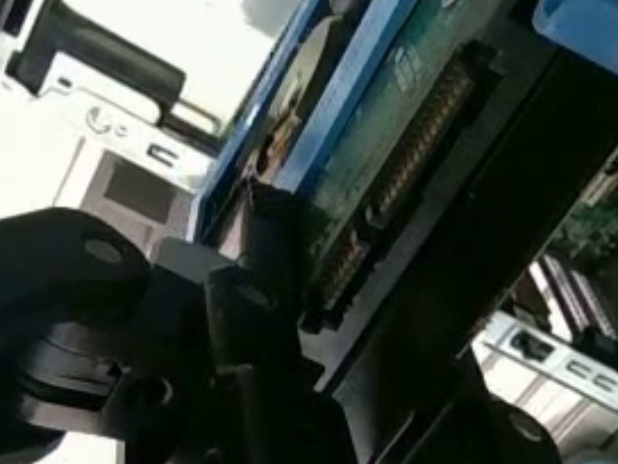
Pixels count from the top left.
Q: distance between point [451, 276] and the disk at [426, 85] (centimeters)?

2.5 centimeters

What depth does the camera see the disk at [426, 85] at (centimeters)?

12.2 centimeters

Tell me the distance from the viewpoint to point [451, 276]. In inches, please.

4.7 inches

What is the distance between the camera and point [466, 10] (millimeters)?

121 millimeters

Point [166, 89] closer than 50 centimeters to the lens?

yes

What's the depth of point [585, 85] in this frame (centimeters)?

10.8 centimeters

